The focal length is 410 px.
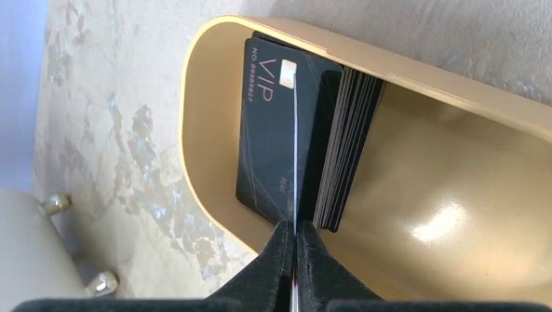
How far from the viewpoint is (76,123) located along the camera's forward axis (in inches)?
16.92

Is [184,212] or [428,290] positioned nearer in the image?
[428,290]

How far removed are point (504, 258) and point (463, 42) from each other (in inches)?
3.24

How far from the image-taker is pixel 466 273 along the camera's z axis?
15.8cm

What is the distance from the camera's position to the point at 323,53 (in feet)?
0.45

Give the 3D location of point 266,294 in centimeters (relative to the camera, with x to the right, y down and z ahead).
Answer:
(-0.2, 2.8, 7.9)

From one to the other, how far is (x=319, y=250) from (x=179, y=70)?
0.20 m

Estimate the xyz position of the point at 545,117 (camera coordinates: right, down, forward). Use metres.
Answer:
(0.074, -0.011, 0.107)

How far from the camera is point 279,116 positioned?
180 millimetres

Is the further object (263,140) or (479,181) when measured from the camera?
(263,140)

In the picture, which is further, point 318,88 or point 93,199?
point 93,199

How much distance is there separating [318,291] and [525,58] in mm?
110

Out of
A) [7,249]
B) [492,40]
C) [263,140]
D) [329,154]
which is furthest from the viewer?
[7,249]

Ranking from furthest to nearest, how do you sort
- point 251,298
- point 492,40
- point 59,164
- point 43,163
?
point 43,163
point 59,164
point 492,40
point 251,298

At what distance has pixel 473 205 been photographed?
152mm

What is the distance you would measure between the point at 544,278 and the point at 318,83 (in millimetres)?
109

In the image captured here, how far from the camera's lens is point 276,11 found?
0.21 metres

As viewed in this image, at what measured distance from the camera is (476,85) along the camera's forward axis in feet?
0.42

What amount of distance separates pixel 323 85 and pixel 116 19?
234 mm

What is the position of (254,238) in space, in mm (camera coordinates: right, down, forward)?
(-10, 41, 196)

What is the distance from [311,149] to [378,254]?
0.06 metres

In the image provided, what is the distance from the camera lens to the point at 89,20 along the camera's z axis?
357 mm

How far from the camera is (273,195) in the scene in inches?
7.73
